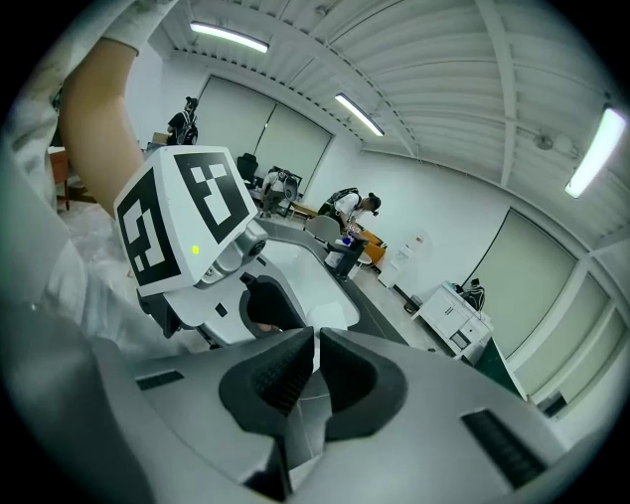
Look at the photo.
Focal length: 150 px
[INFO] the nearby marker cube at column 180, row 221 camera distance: 0.06 metres
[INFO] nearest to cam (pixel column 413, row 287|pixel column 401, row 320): Pixel column 401, row 320
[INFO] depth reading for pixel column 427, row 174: 2.63 metres
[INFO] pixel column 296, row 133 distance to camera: 3.30 metres
